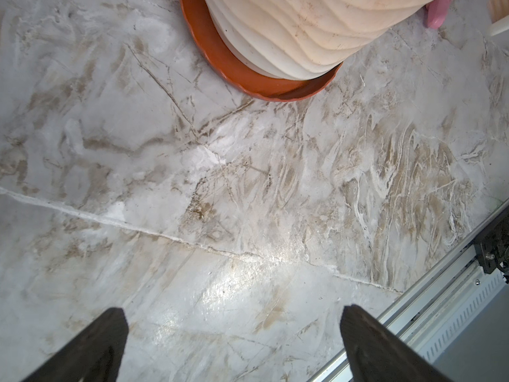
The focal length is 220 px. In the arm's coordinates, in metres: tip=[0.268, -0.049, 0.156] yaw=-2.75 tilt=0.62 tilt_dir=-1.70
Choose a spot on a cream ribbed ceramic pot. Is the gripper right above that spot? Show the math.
Cream ribbed ceramic pot: at (292, 32)
Going straight down, the gripper lands at: (188, 252)
Offset right in the image: about 0.061 m
Offset up in the image: about 0.167 m
Image right, in the arm's axes = (cos(yaw), sin(yaw)) = (cos(-2.75), sin(-2.75)) = (-0.924, -0.382)
Image up, in the arm's axes = (-sin(yaw), cos(yaw)) = (0.382, -0.924)
Move = offset right * image right + offset up * image up = 0.061 * (-0.924, -0.382) + 0.167 * (0.382, -0.924) = (0.007, -0.178) m
Target = tip + move = (0.268, -0.049) + (0.007, -0.178) = (0.275, -0.227) m
Length of the move = sqrt(0.007^2 + (-0.178)^2) = 0.178 m
Lined up (within 0.02 m)? 0.178 >= 0.02, so no
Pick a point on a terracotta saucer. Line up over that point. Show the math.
Terracotta saucer: at (266, 88)
Going straight down, the gripper lands at: (188, 252)
Offset right in the image: about 0.079 m
Offset up in the image: about 0.166 m
Image right, in the arm's axes = (cos(yaw), sin(yaw)) = (cos(-2.75), sin(-2.75)) = (-0.924, -0.382)
Image up, in the arm's axes = (-sin(yaw), cos(yaw)) = (0.382, -0.924)
Move = offset right * image right + offset up * image up = 0.079 * (-0.924, -0.382) + 0.166 * (0.382, -0.924) = (-0.010, -0.184) m
Target = tip + move = (0.268, -0.049) + (-0.010, -0.184) = (0.258, -0.233) m
Length of the move = sqrt((-0.010)^2 + (-0.184)^2) = 0.184 m
Lined up already (within 0.02 m)? 0.184 >= 0.02, so no
